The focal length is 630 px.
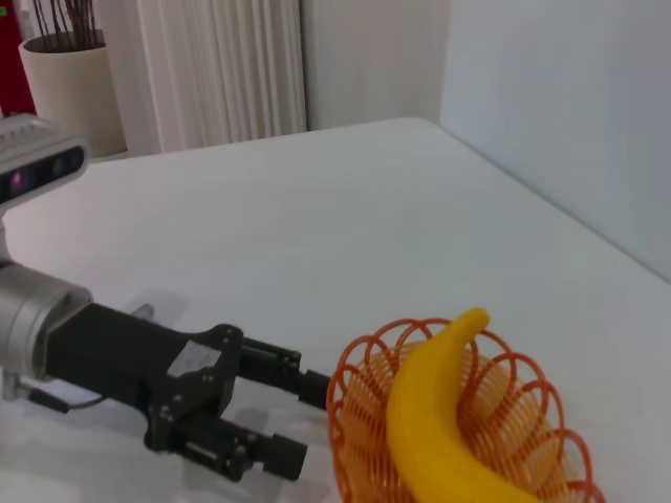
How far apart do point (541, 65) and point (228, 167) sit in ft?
1.12

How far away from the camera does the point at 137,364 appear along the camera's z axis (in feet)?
0.97

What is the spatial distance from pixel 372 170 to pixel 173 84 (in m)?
0.57

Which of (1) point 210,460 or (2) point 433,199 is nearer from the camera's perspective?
(1) point 210,460

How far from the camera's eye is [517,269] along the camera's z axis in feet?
1.66

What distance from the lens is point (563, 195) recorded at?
0.60 metres

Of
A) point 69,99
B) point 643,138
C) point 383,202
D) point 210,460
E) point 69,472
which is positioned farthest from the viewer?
point 69,99

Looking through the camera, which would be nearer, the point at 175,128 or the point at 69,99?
the point at 175,128

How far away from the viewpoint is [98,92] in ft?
5.09

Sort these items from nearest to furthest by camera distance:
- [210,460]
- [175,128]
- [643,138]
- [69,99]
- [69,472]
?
[210,460]
[69,472]
[643,138]
[175,128]
[69,99]

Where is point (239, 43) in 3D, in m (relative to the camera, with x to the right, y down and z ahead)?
(-0.181, -0.372, 1.138)

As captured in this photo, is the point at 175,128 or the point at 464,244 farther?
the point at 175,128

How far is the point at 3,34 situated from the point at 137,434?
2098 millimetres

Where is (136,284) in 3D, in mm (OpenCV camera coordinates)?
(-163, 26, 508)

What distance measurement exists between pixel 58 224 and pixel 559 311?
0.45 meters

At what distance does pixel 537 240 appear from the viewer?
0.55 meters

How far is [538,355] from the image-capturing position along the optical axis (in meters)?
0.42

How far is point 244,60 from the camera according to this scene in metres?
1.16

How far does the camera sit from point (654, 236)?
50.8cm

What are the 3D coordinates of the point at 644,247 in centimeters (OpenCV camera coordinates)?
(24.5, -0.4, 51.8)

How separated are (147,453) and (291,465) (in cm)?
11.1

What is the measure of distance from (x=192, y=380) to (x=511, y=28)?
497 mm

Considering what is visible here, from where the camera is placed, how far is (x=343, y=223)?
583 mm
